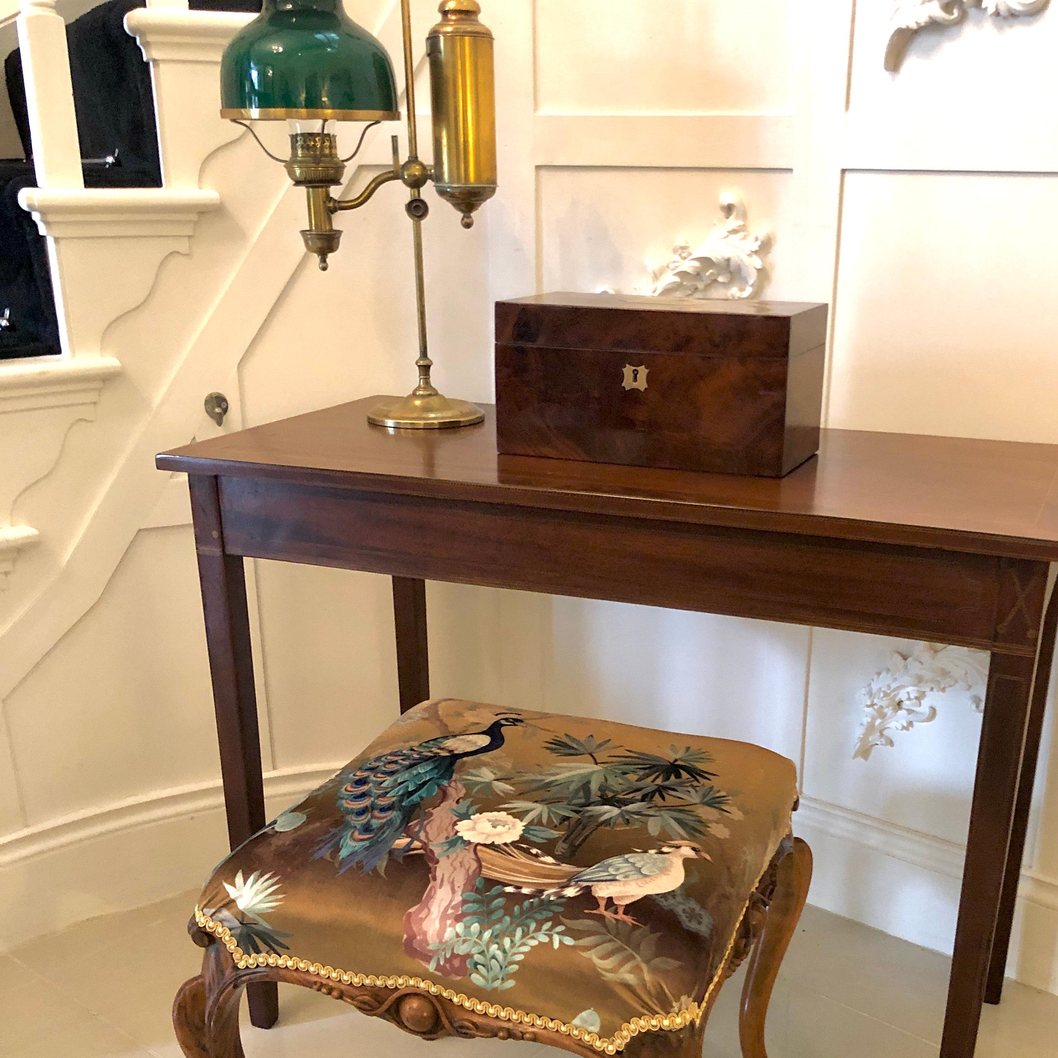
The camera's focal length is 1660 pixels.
Question: What is the maximum extent of the burr walnut box (centimetres)? Return JSON.
Answer: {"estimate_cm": 32}

Question: Give the true size of the box lid along its longest axis. Measure in centimetres. Return JSON.
Answer: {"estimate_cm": 32}

Question: When you look at this photo, can you tell me which of the two, the box lid or the white plaster wall ornament at column 917, row 690, is positioned farther away from the camera that took it? Return JSON.
Answer: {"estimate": "white plaster wall ornament"}

Question: Find the distance between the brass oil lamp and the camera. Measure in centimetres. Return JSON.
Answer: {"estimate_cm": 166}

